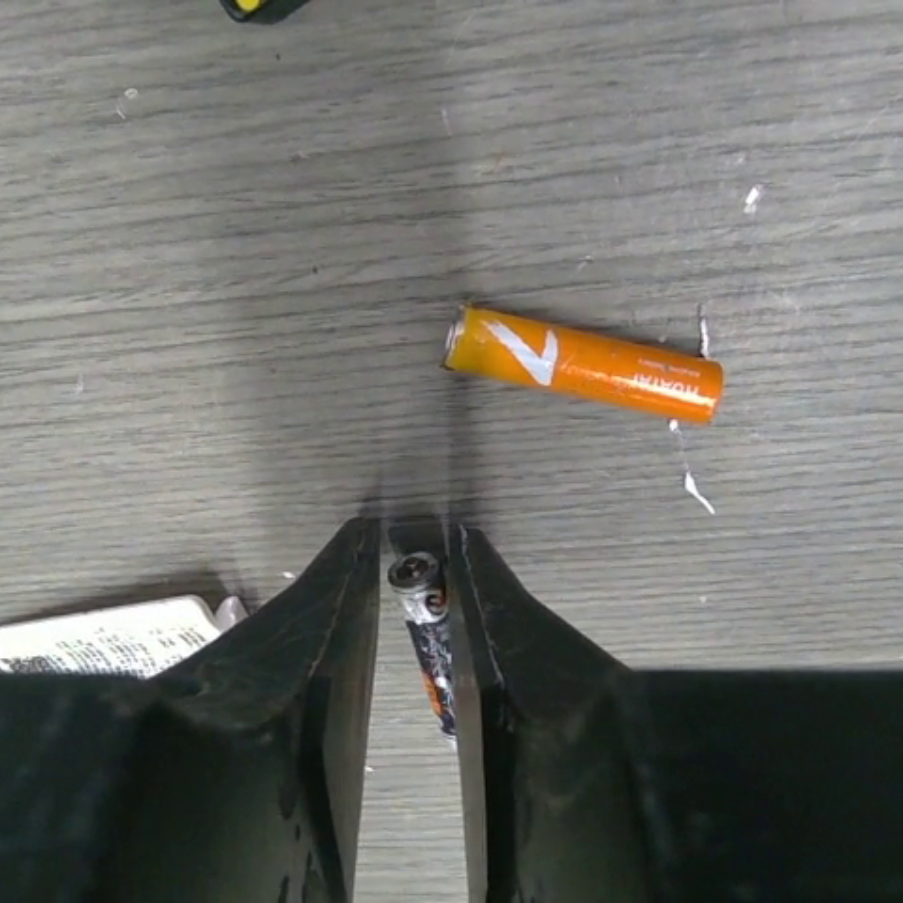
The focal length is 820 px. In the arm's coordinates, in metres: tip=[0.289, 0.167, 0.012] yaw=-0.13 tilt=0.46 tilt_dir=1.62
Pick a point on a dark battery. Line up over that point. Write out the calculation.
Dark battery: pixel (431, 649)
Spot straight below the gripper: (411, 544)
Error right in the image: about 0.005 m
Error up in the image: about -0.021 m
Image right, in the arm's axes = (cos(yaw), sin(yaw)) = (cos(-0.13), sin(-0.13)) = (0.992, -0.130)
Image up, in the arm's axes = (-sin(yaw), cos(yaw)) = (0.130, 0.992)
Move = error right * image right + error up * image up = 0.005 * (0.992, -0.130) + (-0.021) * (0.130, 0.992) = (0.002, -0.021) m
Target = tip + move = (0.289, 0.167) + (0.002, -0.021) = (0.291, 0.146) m
Distance to move = sqrt(0.002^2 + (-0.021)^2) = 0.021 m
Lined up to begin with (within 0.02 m)? 0.021 >= 0.02, so no
